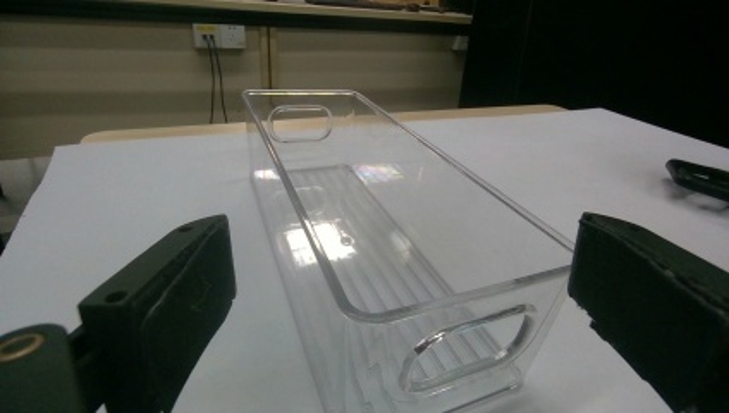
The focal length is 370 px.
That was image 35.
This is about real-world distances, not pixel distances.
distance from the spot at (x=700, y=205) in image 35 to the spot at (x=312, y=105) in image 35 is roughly 39 cm
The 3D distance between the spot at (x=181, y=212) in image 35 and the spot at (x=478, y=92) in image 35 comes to 143 cm.
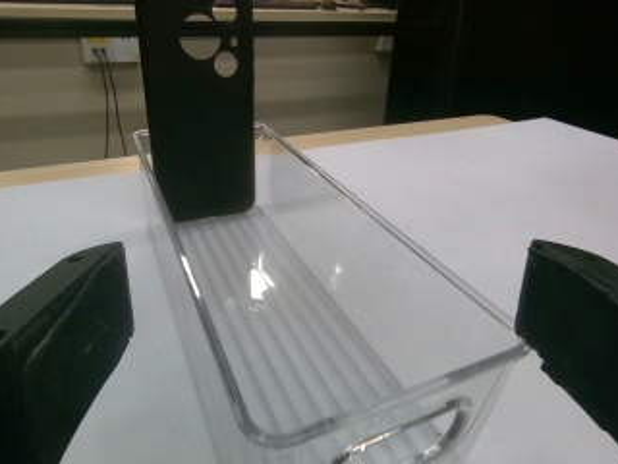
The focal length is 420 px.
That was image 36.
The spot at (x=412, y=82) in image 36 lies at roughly 148 cm from the camera.
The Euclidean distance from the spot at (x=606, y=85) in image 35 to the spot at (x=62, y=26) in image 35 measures 169 cm.
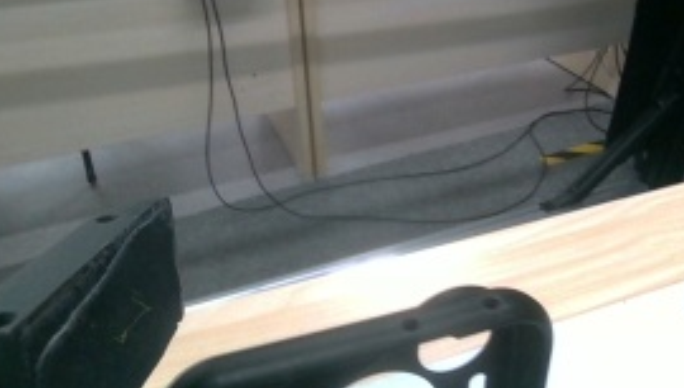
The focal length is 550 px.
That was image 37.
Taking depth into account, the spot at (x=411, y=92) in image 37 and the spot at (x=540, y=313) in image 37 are 201 cm apart.
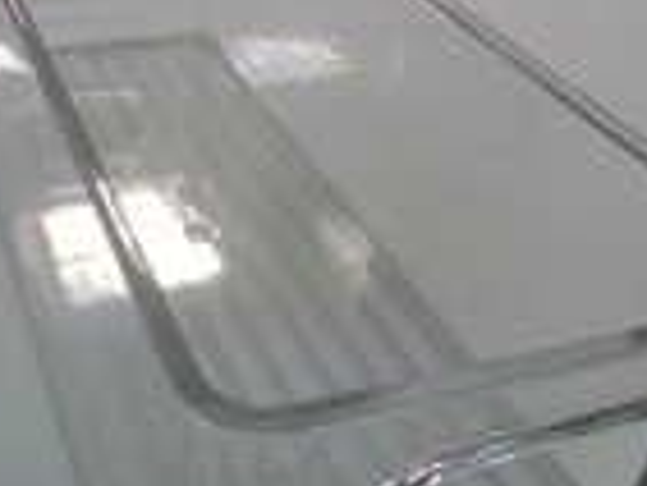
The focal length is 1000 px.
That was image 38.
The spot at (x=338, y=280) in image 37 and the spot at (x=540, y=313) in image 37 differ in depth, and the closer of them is the spot at (x=540, y=313) in image 37.
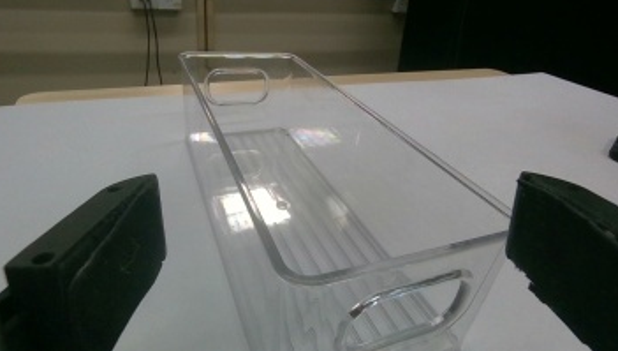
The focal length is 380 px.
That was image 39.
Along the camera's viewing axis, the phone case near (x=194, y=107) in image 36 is 30 cm out.
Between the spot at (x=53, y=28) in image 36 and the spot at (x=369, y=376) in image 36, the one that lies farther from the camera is the spot at (x=53, y=28) in image 36.
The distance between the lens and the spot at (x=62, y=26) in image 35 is 112 cm.
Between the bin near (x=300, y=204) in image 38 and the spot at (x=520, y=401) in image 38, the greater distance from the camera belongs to the bin near (x=300, y=204) in image 38.
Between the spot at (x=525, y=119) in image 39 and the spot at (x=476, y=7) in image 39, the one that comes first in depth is the spot at (x=525, y=119) in image 39.
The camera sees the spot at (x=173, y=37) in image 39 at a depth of 141 cm.
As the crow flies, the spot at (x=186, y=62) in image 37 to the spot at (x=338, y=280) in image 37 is 104 cm.
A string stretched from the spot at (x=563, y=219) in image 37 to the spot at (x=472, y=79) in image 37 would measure 182 cm.
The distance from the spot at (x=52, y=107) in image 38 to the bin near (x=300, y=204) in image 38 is 13 cm.
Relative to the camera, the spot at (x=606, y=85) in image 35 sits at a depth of 117 cm.
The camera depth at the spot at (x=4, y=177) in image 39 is 27 cm.
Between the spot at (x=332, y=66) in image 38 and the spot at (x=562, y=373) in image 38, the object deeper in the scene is the spot at (x=332, y=66) in image 38.
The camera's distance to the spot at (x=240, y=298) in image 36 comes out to 26 cm.
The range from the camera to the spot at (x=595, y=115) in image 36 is 111 cm.
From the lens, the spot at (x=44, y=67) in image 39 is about 126 cm away.
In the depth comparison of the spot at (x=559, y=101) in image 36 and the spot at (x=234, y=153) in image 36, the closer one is the spot at (x=234, y=153) in image 36.
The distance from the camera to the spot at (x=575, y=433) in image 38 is 14 cm.
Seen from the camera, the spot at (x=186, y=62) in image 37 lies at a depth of 128 cm.
